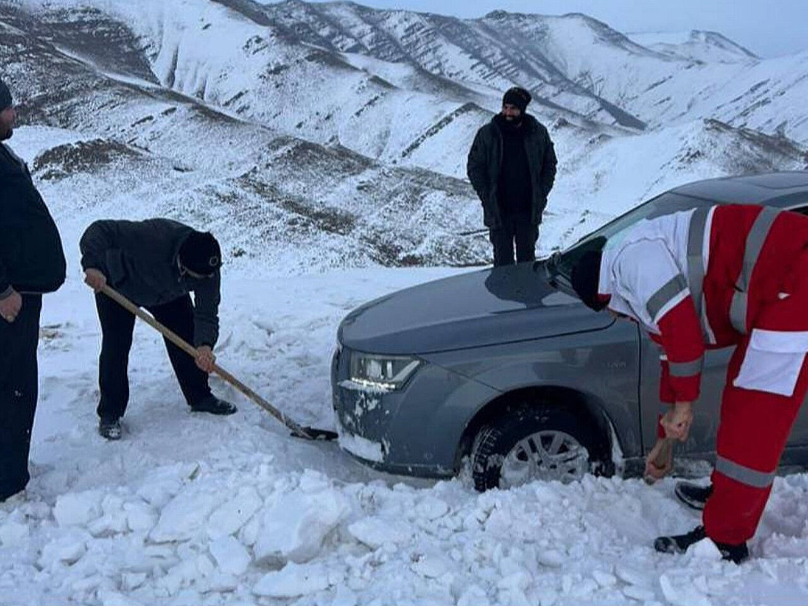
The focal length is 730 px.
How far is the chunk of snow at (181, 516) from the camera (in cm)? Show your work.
Opposite edges: (149, 538), (222, 498)
True size ≈ 34.4 cm
Apparent size = √((222 - 149)² + (538 - 498)²) = 83 px
Depth = focal length × true size / apparent size = 730 × 34.4 / 83 = 302.6 cm
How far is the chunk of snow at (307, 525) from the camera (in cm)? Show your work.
Opposite edges: (262, 512), (350, 512)
True size ≈ 34.4 cm
Apparent size = 350 - 262 = 88 px
Depth = focal length × true size / apparent size = 730 × 34.4 / 88 = 285.4 cm
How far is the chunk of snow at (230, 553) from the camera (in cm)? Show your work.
Opposite edges: (220, 537), (241, 574)
True size ≈ 16.2 cm
Apparent size = √((241 - 220)² + (574 - 537)²) = 43 px
Depth = focal length × true size / apparent size = 730 × 16.2 / 43 = 275.0 cm
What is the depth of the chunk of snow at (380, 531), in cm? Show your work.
Opposite edges: (348, 532), (412, 532)
True size ≈ 25.6 cm
Apparent size = 412 - 348 = 64 px
Depth = focal length × true size / apparent size = 730 × 25.6 / 64 = 292.0 cm
